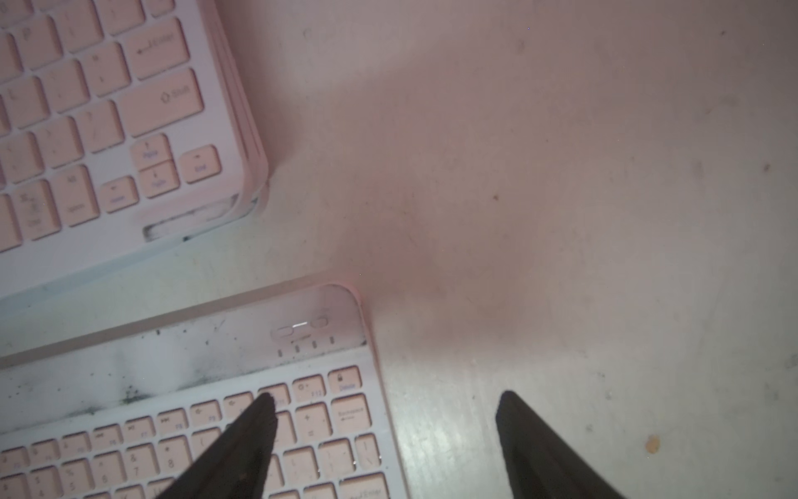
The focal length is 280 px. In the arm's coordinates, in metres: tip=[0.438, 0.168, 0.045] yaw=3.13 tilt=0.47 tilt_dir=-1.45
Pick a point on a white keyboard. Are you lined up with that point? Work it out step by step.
White keyboard: pixel (134, 158)
Spot straight below the gripper: (392, 368)
Offset right in the picture ≈ -0.092 m
Offset up in the picture ≈ 0.081 m
Picture right, in the arm's axes = (cos(yaw), sin(yaw)) = (cos(3.13), sin(3.13)) = (-1.000, 0.012)
Picture up, in the arm's axes = (-sin(yaw), cos(yaw)) = (-0.012, -1.000)
Move = offset right * picture right + offset up * picture up = -0.092 * (-1.000, 0.012) + 0.081 * (-0.012, -1.000) = (0.091, -0.082) m
Goal = tip + move = (0.438, 0.168) + (0.091, -0.082) = (0.529, 0.086) m
Distance to move = sqrt(0.091^2 + (-0.082)^2) = 0.122 m
Lined up (within 0.02 m)? 0.122 >= 0.02, so no
